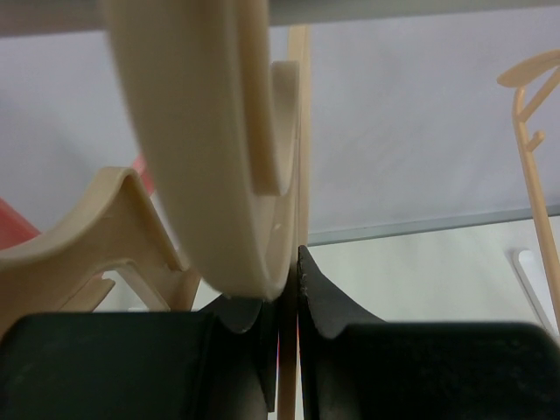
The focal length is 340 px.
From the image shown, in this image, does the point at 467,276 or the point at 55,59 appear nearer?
the point at 55,59

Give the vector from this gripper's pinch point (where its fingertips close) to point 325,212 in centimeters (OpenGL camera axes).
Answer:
(7.5, 1.6, -49.0)

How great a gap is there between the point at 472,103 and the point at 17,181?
25.49 inches

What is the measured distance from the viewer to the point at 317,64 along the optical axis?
15.38 inches

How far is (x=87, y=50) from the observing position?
1.123 ft

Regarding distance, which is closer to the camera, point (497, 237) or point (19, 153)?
point (19, 153)

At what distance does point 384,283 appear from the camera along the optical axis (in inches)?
24.96

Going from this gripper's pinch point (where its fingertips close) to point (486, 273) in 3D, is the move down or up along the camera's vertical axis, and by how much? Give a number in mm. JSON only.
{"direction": "down", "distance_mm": 100}

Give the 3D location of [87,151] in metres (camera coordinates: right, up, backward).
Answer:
(-0.262, 0.078, -0.450)

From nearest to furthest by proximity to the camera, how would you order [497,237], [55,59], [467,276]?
[55,59]
[467,276]
[497,237]

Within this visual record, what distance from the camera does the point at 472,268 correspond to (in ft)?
2.133

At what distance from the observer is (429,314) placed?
600mm

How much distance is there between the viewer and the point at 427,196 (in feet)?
2.107

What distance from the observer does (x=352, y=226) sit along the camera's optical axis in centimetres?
69.3

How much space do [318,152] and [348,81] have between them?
0.395 feet

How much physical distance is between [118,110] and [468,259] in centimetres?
64.9

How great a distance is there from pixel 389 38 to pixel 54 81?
36.9cm

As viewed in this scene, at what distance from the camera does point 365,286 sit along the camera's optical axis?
63.0cm

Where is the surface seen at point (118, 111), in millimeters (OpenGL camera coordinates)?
(-198, 118, -405)

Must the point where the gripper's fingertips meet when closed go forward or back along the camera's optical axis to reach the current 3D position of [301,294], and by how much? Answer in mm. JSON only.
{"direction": "back", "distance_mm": 54}

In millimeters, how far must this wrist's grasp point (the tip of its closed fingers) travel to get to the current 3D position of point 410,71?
360

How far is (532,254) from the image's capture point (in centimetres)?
64.2

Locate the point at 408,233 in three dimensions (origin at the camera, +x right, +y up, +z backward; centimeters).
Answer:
(25.2, -4.6, -69.5)

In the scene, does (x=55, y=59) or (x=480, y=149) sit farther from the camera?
(x=480, y=149)

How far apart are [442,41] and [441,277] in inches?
16.68

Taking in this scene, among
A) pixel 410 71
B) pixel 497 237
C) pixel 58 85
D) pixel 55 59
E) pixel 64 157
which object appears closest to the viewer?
pixel 55 59

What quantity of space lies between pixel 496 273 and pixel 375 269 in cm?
23.0
